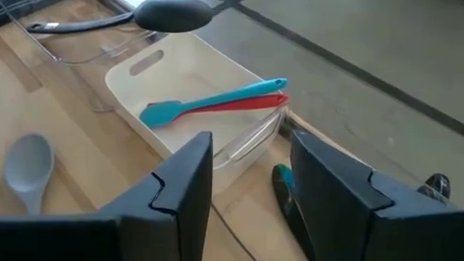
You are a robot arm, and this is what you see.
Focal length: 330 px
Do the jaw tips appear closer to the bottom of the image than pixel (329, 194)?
No.

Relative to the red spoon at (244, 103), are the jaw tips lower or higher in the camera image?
The jaw tips are lower in the camera image.

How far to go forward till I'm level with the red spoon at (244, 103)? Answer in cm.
26.4 centimetres ahead.

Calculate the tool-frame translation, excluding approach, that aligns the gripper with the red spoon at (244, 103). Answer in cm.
Move the gripper 1.0 centimetres to the right and 9.3 centimetres down.

